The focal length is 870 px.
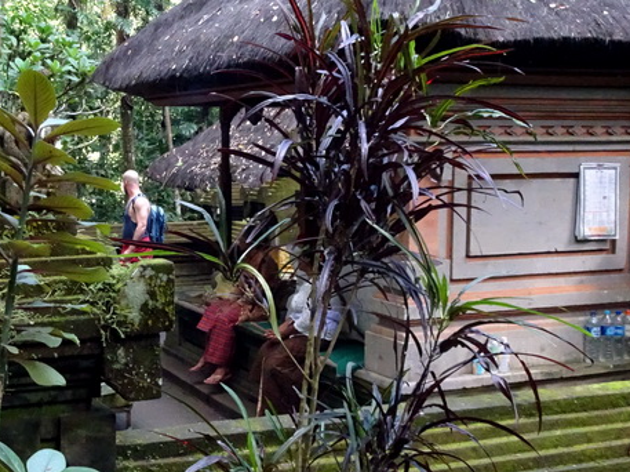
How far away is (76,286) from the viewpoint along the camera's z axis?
267 cm

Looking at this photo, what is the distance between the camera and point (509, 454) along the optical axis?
11.9 ft

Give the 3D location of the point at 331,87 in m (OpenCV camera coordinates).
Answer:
(0.04, -0.40, 2.39)

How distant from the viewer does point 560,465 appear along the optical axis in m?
3.67

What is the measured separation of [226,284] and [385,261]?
168 inches

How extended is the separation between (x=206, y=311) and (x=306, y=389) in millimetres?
4186

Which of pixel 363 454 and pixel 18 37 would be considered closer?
pixel 363 454

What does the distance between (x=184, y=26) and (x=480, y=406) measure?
12.4ft

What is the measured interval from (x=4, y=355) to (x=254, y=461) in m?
0.73

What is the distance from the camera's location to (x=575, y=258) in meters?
5.91

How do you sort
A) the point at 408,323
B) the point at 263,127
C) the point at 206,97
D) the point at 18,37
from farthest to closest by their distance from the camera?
the point at 18,37, the point at 263,127, the point at 206,97, the point at 408,323

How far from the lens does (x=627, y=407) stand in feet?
13.2

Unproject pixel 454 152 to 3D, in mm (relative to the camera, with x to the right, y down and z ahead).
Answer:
(408, -253, 2728)

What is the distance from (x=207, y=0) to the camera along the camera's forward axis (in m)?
6.62

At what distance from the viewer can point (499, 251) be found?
5.56 m

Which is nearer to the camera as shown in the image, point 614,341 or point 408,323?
point 408,323

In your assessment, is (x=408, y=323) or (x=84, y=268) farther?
(x=408, y=323)

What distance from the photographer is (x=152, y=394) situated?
274 cm

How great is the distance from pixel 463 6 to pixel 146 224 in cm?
346

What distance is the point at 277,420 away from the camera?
298 centimetres

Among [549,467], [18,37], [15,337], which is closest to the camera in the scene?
[15,337]

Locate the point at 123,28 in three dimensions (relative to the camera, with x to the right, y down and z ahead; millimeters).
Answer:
(-3148, -3431, 13949)

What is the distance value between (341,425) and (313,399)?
43 cm
